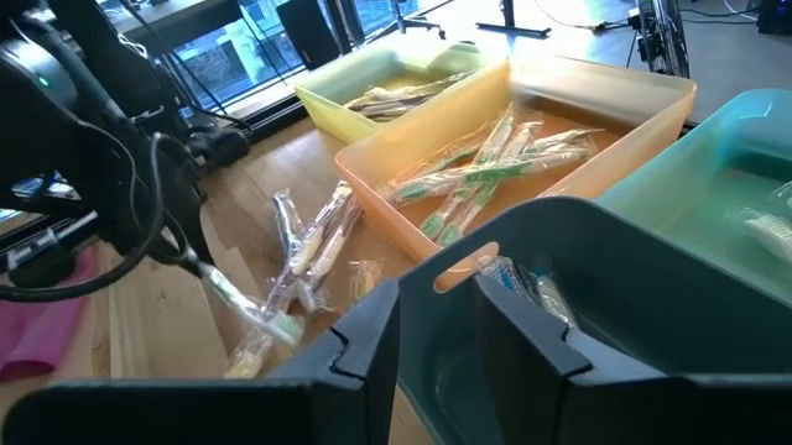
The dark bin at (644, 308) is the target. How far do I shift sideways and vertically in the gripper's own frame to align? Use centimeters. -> right by 12.0, down by 6.4
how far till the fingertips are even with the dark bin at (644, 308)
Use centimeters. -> 9.0
